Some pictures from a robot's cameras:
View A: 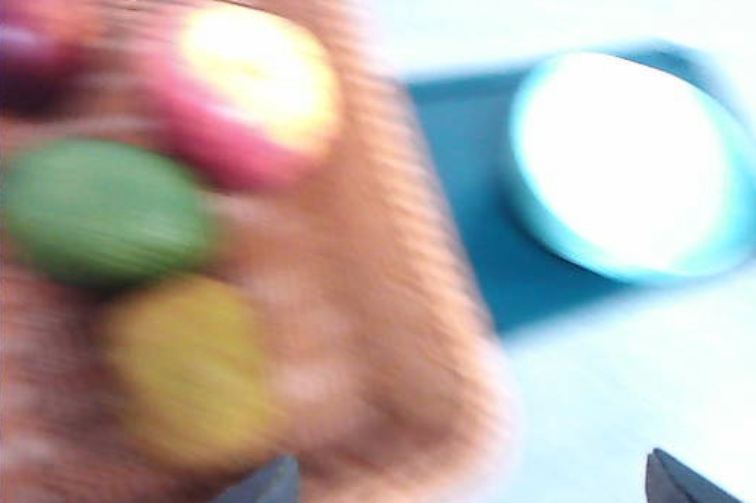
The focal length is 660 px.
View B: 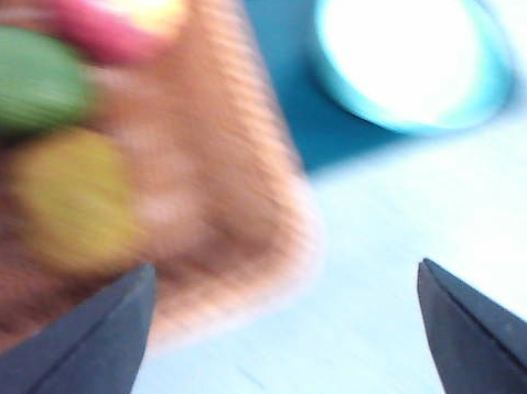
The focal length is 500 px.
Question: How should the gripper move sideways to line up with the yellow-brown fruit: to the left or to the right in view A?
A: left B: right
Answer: A: left

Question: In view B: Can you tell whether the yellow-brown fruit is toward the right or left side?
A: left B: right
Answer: A: left

